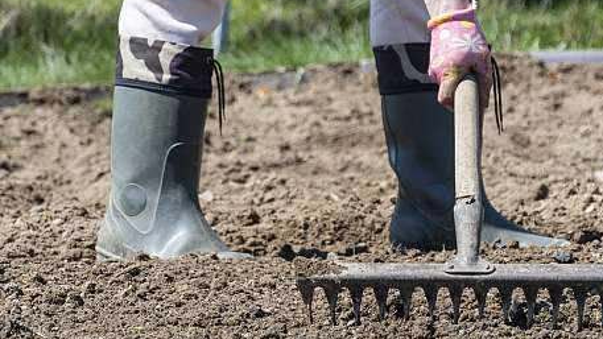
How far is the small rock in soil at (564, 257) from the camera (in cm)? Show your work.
Opposite edges: (552, 257), (573, 257)
True size ≈ 4.2 cm
Size in pixels = 573 − 552 = 21 px
Focal length ≈ 2560 px
Depth = focal length × true size ÷ size in pixels = 2560 × 4.2 ÷ 21 = 512.0 cm
